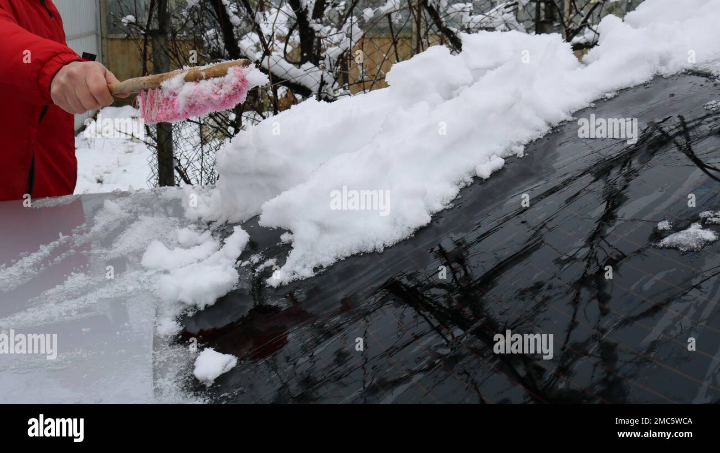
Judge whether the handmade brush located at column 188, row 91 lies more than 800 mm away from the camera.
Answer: yep
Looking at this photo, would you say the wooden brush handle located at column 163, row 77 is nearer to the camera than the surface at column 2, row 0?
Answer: yep
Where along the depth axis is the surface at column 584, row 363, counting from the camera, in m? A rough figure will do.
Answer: 1.01 m
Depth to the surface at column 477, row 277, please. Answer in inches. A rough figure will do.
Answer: 46 in
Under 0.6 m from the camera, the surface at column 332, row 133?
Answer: nope
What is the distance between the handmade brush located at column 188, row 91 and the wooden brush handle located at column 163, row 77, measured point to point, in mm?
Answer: 50 mm
